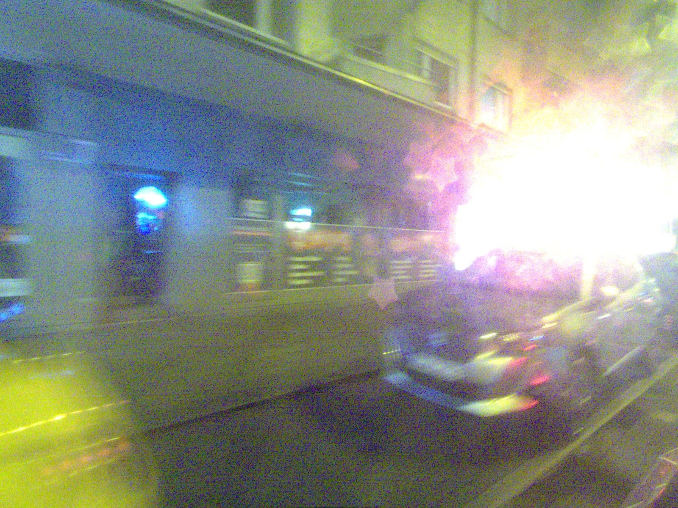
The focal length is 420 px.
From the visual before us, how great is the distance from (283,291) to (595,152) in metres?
15.9

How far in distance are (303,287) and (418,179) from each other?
422 cm

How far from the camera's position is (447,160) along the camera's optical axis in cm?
1116

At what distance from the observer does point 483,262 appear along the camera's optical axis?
510 cm

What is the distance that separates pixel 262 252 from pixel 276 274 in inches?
19.4

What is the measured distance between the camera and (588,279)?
3972 millimetres

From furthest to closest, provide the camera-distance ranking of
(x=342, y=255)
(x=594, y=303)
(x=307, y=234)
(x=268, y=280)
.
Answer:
(x=342, y=255)
(x=307, y=234)
(x=268, y=280)
(x=594, y=303)

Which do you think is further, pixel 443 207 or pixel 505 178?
pixel 505 178

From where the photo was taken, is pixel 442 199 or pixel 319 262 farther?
pixel 442 199

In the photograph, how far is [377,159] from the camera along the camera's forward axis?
948cm

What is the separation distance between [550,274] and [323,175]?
4466mm

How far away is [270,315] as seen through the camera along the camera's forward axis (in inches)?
282

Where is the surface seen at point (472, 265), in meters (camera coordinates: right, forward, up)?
(1.57, 4.99, -0.13)

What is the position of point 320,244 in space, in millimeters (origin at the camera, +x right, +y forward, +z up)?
(-378, 8440, 175)

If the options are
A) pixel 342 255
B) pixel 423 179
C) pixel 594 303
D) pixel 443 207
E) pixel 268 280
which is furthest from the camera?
pixel 443 207

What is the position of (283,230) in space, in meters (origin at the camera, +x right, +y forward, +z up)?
(-1.04, 7.85, 0.42)

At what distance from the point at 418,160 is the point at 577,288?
6.90 m

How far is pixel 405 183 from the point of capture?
10.0 metres

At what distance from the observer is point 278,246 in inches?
307

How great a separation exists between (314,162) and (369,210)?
306cm

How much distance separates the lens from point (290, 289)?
799 centimetres

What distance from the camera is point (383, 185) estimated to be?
9808mm

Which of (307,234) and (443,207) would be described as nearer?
(307,234)
